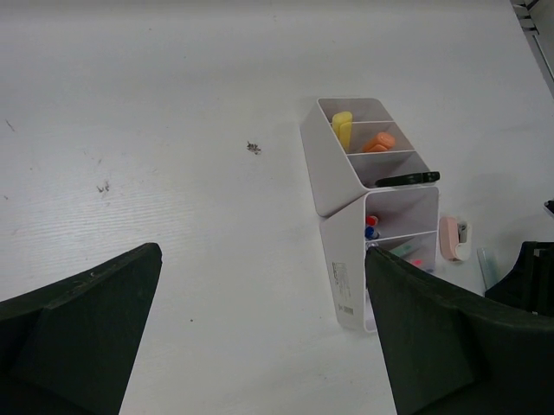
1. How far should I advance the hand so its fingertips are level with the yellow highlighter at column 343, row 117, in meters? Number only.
0.247
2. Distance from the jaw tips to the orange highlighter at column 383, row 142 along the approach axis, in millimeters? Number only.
224
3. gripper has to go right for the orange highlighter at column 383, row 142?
Yes
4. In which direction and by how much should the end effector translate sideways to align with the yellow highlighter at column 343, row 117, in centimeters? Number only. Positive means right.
8.3
